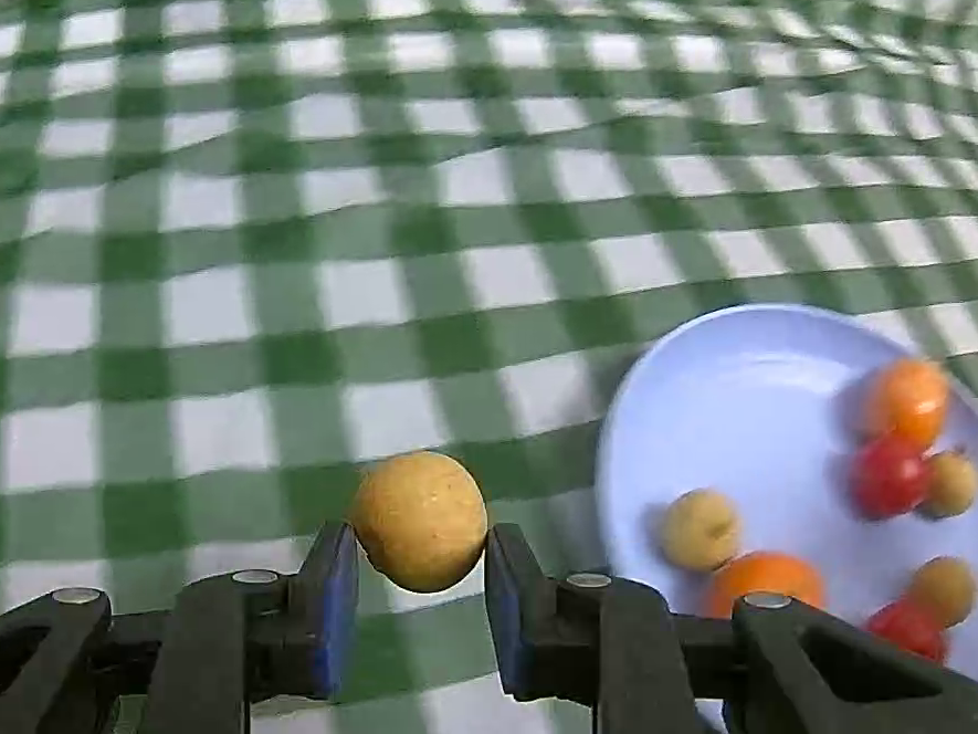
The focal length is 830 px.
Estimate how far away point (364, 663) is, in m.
0.231
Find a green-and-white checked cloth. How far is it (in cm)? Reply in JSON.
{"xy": [346, 21], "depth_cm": 45.7}
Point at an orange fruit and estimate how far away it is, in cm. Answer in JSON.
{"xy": [764, 570], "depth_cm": 23.2}
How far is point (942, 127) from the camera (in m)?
0.509
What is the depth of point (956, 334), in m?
0.371
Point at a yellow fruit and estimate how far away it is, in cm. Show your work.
Location: (420, 521)
Edges: (390, 459), (454, 583)
Span in the image = √((454 − 390)² + (583 − 459)²) = 140 px
True span ≈ 2.6 cm
Depth = focal length × true span ÷ span in the image = 830 × 2.6 ÷ 140 = 15.4 cm
